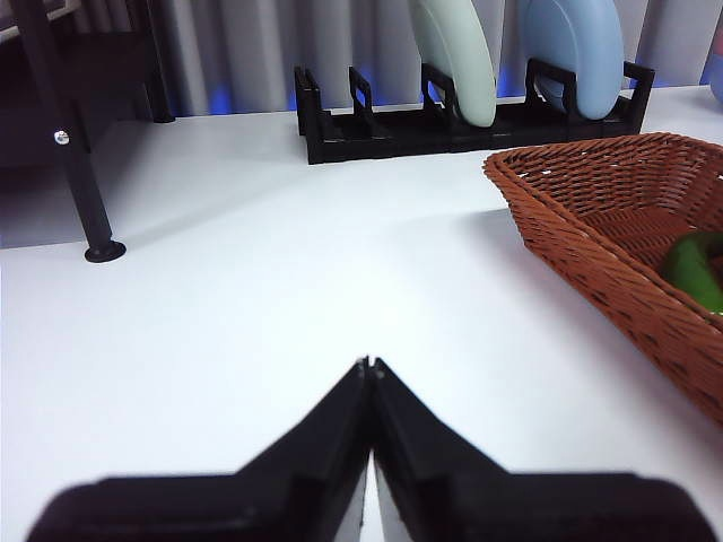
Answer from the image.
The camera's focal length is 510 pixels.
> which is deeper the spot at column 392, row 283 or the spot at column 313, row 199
The spot at column 313, row 199
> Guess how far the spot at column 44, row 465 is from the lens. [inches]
9 inches
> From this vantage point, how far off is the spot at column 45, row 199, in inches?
19 inches
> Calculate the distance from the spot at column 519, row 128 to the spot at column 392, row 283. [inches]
13 inches
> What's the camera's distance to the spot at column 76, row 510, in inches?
2 inches
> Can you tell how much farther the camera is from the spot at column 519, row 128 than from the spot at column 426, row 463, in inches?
20 inches
